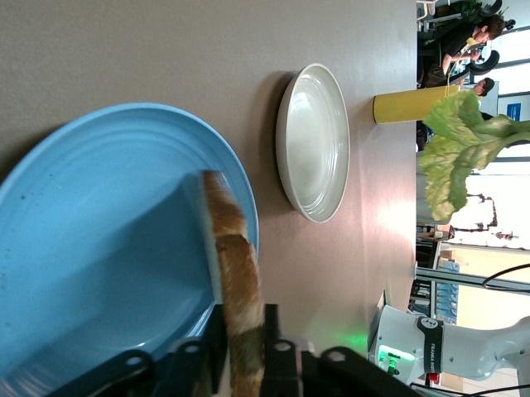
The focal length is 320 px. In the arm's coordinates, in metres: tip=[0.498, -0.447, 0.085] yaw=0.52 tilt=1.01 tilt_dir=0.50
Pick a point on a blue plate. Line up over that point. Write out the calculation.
Blue plate: pixel (105, 275)
Spot straight below the gripper: (136, 290)
Error right in the picture: about -0.021 m
Error up in the picture: about 0.016 m
Picture right, in the arm's axes = (cos(yaw), sin(yaw)) = (cos(0.52), sin(0.52)) = (0.868, 0.497)
Picture up, in the arm's axes = (-sin(yaw), cos(yaw)) = (-0.497, 0.868)
Move = error right * picture right + error up * picture up = -0.021 * (0.868, 0.497) + 0.016 * (-0.497, 0.868) = (-0.026, 0.003) m
Goal = tip + move = (0.498, -0.447) + (-0.026, 0.003) = (0.472, -0.444) m
Distance to move = sqrt((-0.026)^2 + 0.003^2) = 0.026 m
Lined up already (within 0.02 m)? 0.026 >= 0.02, so no
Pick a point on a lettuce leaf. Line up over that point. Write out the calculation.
Lettuce leaf: pixel (466, 142)
Spot straight below the gripper: (136, 290)
Error right in the picture: about 0.235 m
Error up in the picture: about 0.100 m
Picture right, in the arm's axes = (cos(yaw), sin(yaw)) = (cos(0.52), sin(0.52)) = (0.868, 0.497)
Picture up, in the arm's axes = (-sin(yaw), cos(yaw)) = (-0.497, 0.868)
Move = error right * picture right + error up * picture up = 0.235 * (0.868, 0.497) + 0.100 * (-0.497, 0.868) = (0.154, 0.204) m
Goal = tip + move = (0.498, -0.447) + (0.154, 0.204) = (0.652, -0.243) m
Distance to move = sqrt(0.154^2 + 0.204^2) = 0.256 m
Lined up already (within 0.02 m)? 0.256 >= 0.02, so no
